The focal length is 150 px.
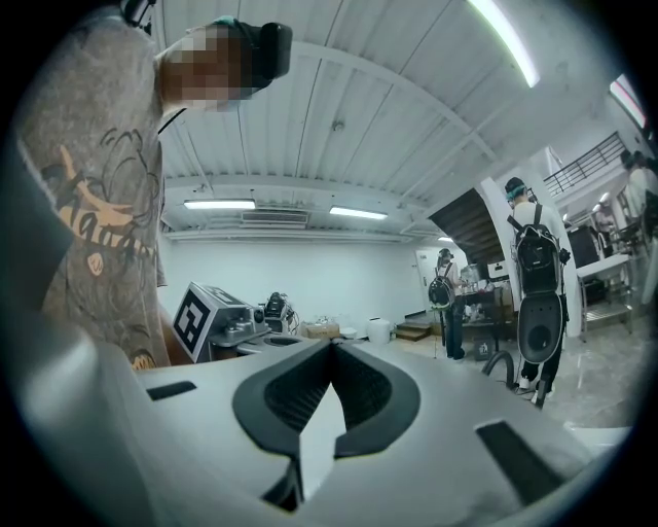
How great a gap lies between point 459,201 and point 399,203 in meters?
1.522

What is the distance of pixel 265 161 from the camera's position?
172.0 cm

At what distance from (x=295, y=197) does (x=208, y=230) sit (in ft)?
6.055

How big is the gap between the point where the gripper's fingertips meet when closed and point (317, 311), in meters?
3.301

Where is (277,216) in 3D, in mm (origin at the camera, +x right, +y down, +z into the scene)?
(-964, -816, 2685)

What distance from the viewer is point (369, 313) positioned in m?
3.530

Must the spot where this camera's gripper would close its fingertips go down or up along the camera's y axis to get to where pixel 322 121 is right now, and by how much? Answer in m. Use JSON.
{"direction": "up", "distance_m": 1.529}

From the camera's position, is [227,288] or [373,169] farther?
[227,288]

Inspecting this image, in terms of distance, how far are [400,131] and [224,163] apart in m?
2.224

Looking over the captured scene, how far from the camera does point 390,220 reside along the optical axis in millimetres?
3585

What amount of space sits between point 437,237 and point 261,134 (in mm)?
4866

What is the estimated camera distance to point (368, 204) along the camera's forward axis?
291.6cm

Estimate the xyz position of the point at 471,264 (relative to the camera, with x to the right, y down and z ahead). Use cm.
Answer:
(397.4, 7.2, 347.2)

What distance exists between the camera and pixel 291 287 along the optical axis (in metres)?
3.239

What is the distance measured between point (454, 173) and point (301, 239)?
337.9cm

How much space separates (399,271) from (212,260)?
4.659m

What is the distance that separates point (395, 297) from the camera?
3.839m

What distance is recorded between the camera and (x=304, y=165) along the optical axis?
189.0 cm

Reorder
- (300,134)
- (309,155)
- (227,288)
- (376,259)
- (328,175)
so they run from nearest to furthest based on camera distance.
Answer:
(300,134) → (309,155) → (328,175) → (227,288) → (376,259)

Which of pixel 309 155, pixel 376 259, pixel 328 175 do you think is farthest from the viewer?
pixel 376 259

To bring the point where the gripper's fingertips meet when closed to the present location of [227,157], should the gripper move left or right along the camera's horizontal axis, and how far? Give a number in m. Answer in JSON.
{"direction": "left", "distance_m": 1.278}

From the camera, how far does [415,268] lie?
430.0 cm

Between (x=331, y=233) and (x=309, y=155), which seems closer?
(x=309, y=155)

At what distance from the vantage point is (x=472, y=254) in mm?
3328

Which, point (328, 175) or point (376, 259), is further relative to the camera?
point (376, 259)

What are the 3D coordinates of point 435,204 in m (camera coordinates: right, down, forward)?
(2.092, -1.135, 2.635)

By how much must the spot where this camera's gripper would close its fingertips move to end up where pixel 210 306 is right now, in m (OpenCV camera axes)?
(-0.115, -0.008, 0.025)
